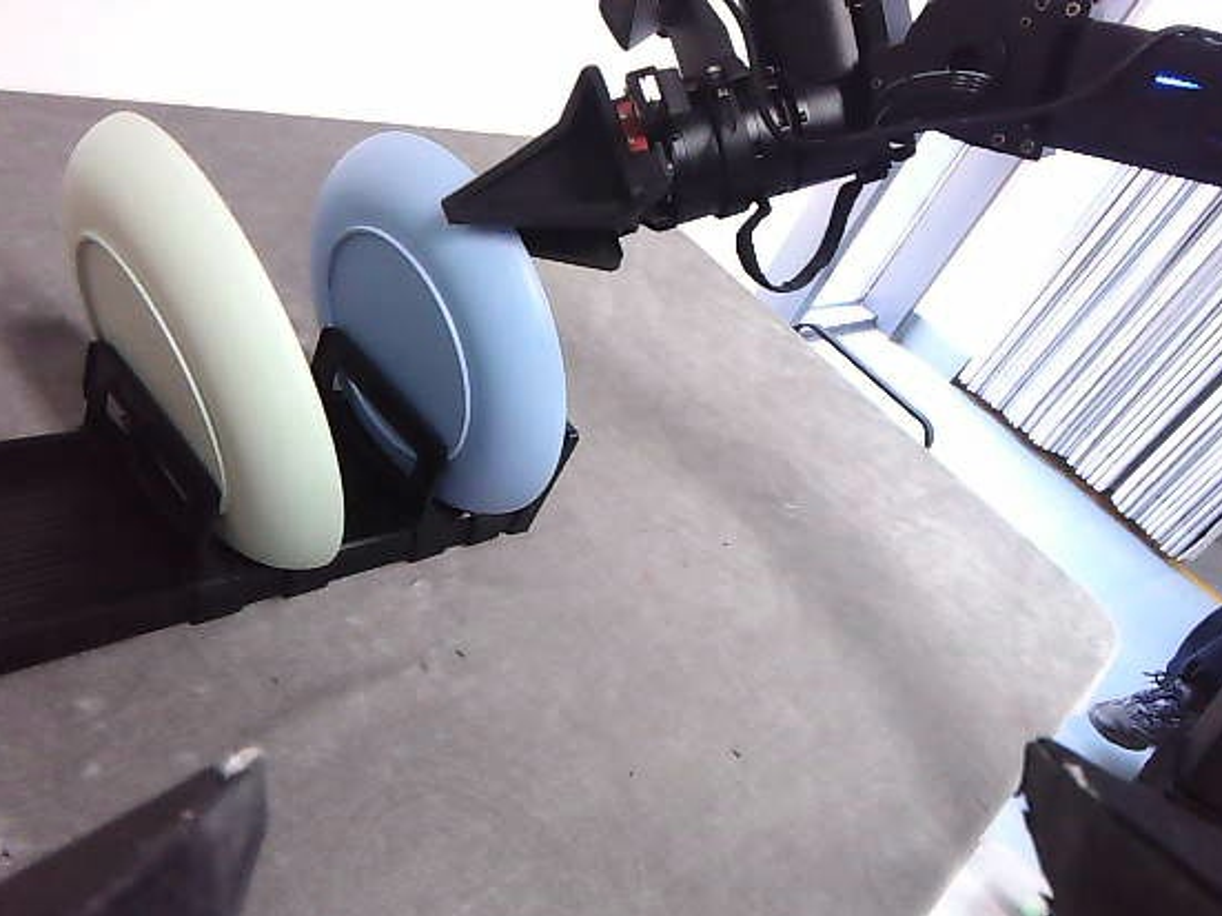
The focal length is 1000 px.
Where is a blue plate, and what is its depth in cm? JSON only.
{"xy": [444, 304], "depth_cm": 46.4}
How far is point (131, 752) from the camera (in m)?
0.406
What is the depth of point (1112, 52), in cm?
38.2
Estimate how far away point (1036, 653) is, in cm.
82.6
